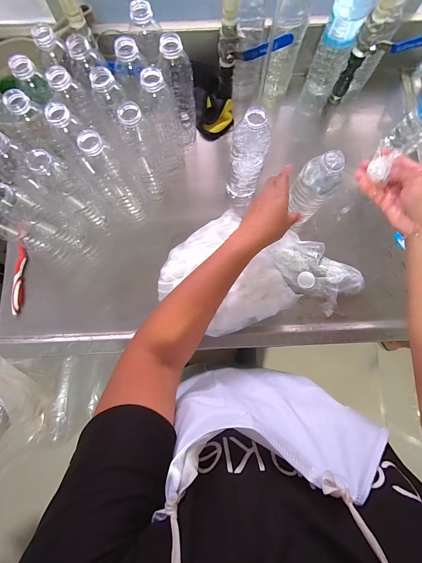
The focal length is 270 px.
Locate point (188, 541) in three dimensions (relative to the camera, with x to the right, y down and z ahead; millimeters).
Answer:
(-14, 157, 166)

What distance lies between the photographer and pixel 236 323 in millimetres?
471

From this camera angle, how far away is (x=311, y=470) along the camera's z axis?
0.683ft

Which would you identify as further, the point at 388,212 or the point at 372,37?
the point at 372,37

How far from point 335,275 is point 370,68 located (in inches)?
17.46

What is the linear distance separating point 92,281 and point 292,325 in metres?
0.416

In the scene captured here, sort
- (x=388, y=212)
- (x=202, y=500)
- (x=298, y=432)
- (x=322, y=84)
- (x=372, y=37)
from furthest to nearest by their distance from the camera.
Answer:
(x=322, y=84) > (x=372, y=37) > (x=388, y=212) > (x=298, y=432) > (x=202, y=500)

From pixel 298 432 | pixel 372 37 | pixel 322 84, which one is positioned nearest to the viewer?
pixel 298 432

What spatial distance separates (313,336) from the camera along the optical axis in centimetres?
51.0

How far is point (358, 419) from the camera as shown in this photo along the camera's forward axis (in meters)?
0.284

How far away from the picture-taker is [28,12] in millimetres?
611

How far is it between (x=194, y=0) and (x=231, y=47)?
0.214 m

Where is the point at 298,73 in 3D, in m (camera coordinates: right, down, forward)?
(0.196, -0.465, 0.617)

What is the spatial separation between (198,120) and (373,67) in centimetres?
38.0

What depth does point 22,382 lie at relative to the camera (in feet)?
1.702

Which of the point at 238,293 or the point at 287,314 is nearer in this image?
the point at 238,293

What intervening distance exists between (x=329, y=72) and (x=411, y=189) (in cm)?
37.3

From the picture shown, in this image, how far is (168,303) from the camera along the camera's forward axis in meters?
0.346

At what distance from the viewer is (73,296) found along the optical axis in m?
0.567

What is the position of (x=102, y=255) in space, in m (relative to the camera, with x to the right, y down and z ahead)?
(-0.230, -0.054, 0.583)

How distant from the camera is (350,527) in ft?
0.601

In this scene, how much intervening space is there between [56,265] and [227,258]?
1.289ft

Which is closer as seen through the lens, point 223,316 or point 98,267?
point 223,316
